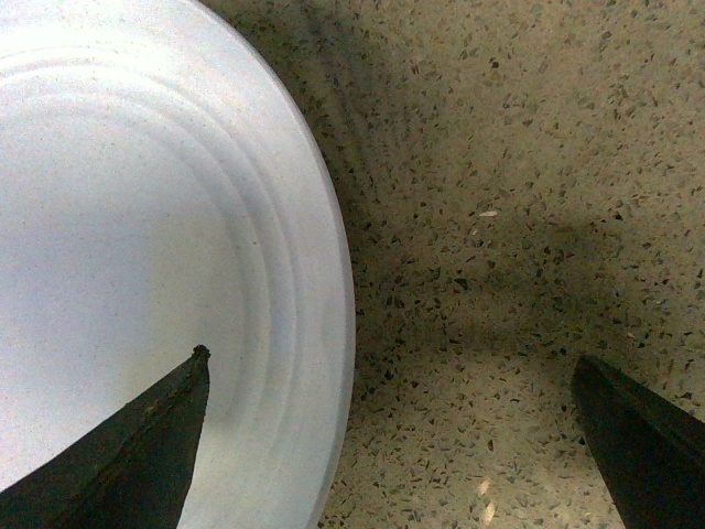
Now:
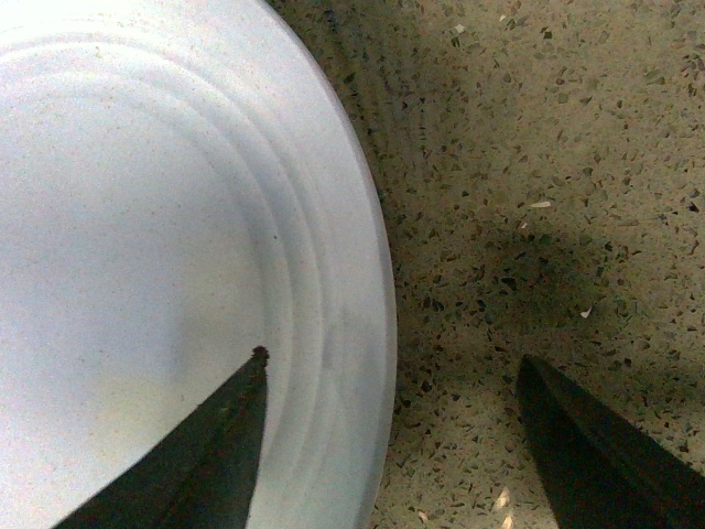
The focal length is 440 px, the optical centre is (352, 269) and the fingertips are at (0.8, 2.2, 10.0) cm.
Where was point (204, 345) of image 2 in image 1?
[191, 339]
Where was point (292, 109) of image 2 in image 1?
[269, 130]
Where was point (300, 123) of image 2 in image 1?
[276, 143]
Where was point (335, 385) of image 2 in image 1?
[306, 372]
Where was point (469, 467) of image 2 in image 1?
[427, 446]
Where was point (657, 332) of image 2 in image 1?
[588, 325]
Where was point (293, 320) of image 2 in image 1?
[270, 316]
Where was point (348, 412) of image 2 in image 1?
[316, 396]
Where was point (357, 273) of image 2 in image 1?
[324, 275]
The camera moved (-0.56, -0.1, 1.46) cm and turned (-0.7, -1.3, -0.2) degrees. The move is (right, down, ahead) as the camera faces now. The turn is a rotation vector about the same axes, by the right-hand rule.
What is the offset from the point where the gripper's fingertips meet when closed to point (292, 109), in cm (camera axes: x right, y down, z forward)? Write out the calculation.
Same point in image 1: (269, 130)
Lens distortion: small
Corrected for the turn = (269, 130) rotated by (0.7, 1.3, 0.2) degrees = (279, 124)
Disparity in y = 124 - 109 = 15 px
Pixels from centre = 124 - 269 = -145 px
Depth = (focal length * move down - pixels from centre * move ahead) / disparity = (440 * (-0.1) - (-145) * 1.46) / 15 = (-44 - (-211.7)) / 15 = 167.7 / 15 = 11.2 cm
Right of the camera = (x - centre x) * depth / focal length = (292 - 352) * 11.2 / 440 = -1.5 cm
Down from the camera = (y - centre y) * depth / focal length = (109 - 269) * 11.2 / 440 = -4.1 cm
Offset = (right, down, depth) - fingertips = (-1.5, -4.1, 11.2) - (0.8, 2.2, 10.0) = (-2.3, -6.3, 1.2) cm
Between the fingers? no
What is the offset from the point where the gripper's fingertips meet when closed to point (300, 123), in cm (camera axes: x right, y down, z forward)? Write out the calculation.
Same point in image 1: (276, 143)
Lens distortion: small, but the point shifts too little to triangulate reliably
Depth by eye ~ 10.9 cm
Right of the camera = (x - centre x) * depth / focal length = (300 - 352) * 10.9 / 440 = -1.3 cm
Down from the camera = (y - centre y) * depth / focal length = (123 - 269) * 10.9 / 440 = -3.6 cm
Offset = (right, down, depth) - fingertips = (-1.3, -3.6, 10.9) - (0.8, 2.2, 10.0) = (-2.1, -5.8, 0.9) cm
Between the fingers? no
